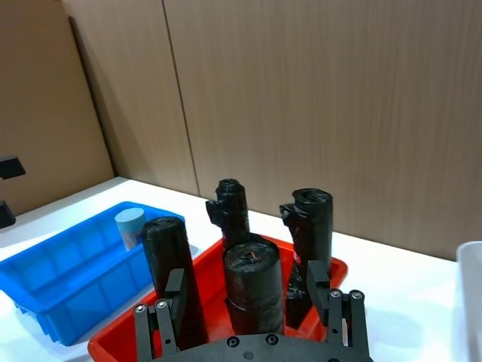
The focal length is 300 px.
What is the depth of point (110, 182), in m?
0.943
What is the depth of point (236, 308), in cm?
23.8
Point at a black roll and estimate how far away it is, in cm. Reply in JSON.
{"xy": [251, 262], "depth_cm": 22.8}
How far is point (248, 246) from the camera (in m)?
0.248
